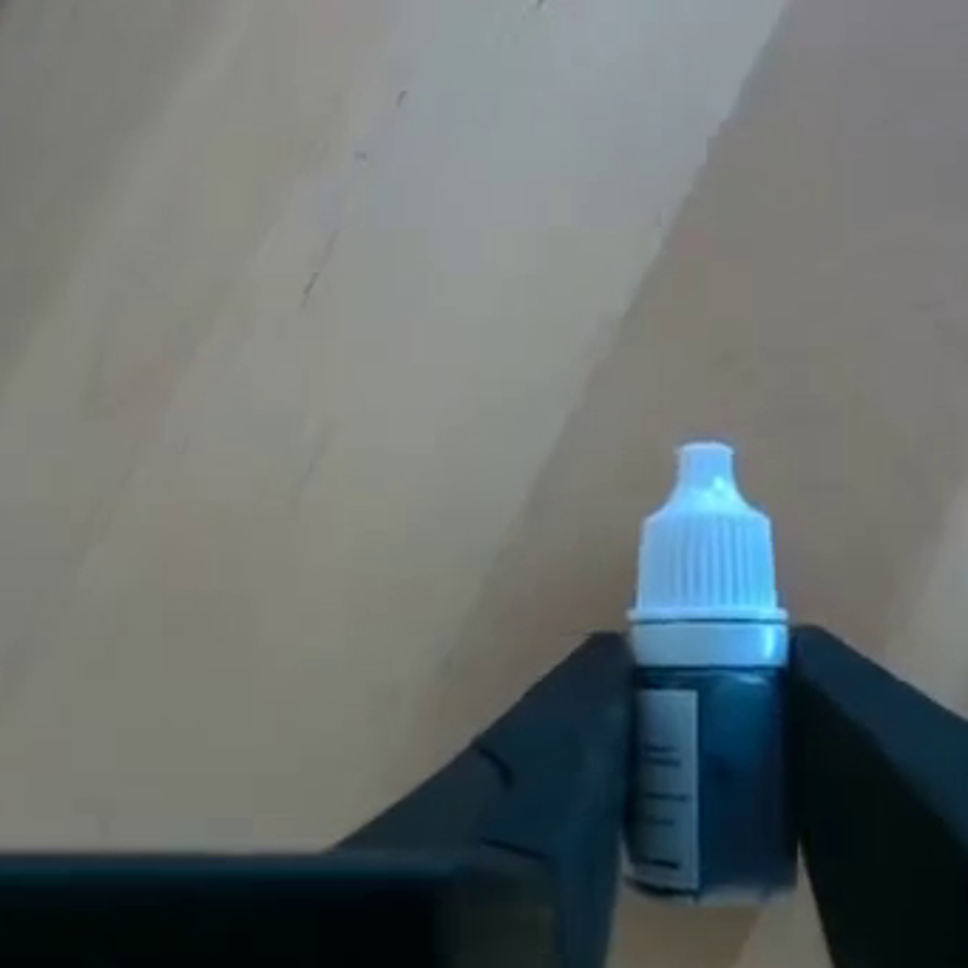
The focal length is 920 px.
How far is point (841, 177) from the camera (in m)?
0.114
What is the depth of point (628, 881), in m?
0.073
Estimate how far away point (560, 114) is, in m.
0.116
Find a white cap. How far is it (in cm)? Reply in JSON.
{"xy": [708, 620], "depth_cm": 9.3}
